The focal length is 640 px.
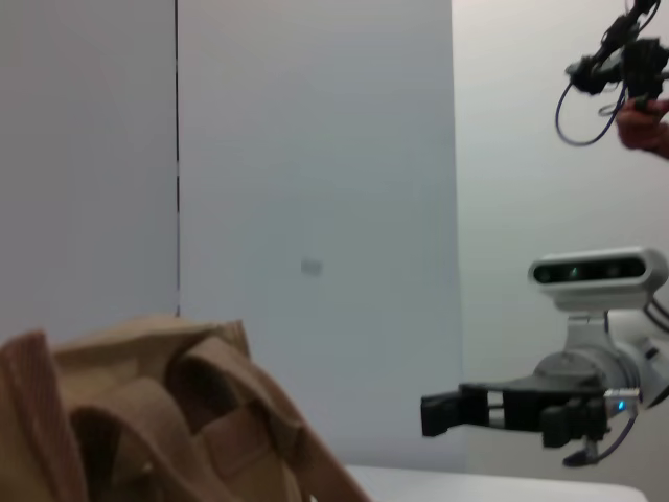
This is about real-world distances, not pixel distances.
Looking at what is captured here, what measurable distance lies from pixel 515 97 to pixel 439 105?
112.3 centimetres

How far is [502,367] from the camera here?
1.89 metres

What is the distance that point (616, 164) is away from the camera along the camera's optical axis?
187.1cm

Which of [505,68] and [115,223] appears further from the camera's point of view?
[505,68]

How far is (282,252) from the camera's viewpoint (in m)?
1.01

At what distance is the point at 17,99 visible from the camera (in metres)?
0.71

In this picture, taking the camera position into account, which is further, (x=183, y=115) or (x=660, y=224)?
(x=660, y=224)

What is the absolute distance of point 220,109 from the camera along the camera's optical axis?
1058mm

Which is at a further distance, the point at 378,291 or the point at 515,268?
the point at 515,268

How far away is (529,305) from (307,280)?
3.573 feet

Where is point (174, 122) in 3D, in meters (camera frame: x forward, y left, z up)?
(1.065, 0.256, 0.218)

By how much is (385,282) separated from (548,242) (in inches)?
42.15

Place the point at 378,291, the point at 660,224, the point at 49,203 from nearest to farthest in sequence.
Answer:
the point at 49,203
the point at 378,291
the point at 660,224

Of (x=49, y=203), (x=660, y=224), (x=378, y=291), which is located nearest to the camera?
(x=49, y=203)

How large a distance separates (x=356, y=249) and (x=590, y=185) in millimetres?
1163

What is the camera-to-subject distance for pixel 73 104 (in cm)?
81.3

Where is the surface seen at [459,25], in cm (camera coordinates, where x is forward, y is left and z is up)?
(213.6, -43.8, 76.0)

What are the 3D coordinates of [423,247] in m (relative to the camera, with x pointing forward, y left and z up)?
(0.979, -0.148, 0.010)

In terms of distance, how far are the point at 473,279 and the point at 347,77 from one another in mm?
1071

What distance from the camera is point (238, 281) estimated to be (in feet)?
3.32

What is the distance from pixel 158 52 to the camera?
1.03 metres

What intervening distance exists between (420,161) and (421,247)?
13.5 cm

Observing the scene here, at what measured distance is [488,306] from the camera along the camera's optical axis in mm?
1922
